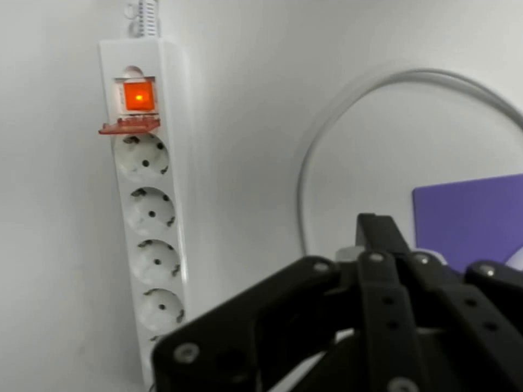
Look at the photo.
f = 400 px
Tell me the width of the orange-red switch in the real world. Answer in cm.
approximately 2.1cm
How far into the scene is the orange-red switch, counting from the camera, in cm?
approximately 29.0cm
